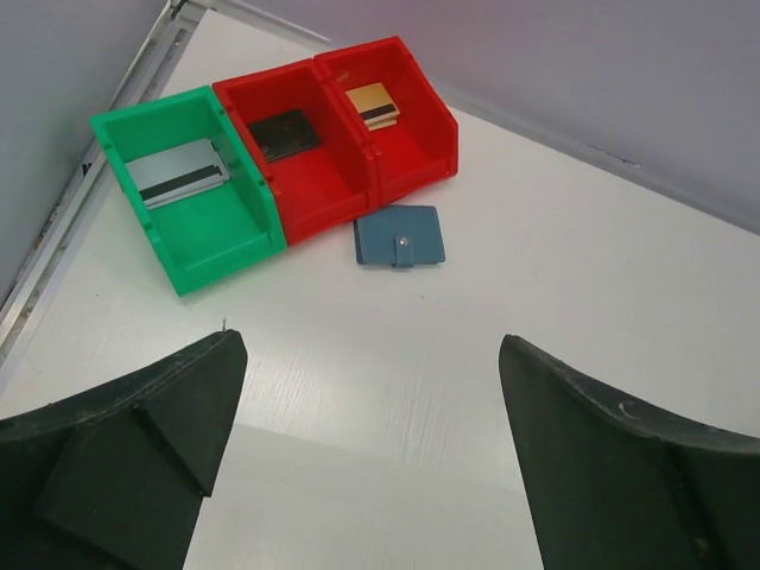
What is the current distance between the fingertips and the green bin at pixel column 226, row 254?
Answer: It measures 0.355 metres.
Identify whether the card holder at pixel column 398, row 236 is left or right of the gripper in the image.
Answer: That's right.
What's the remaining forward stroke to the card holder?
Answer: 0.314 metres from the fingertips.
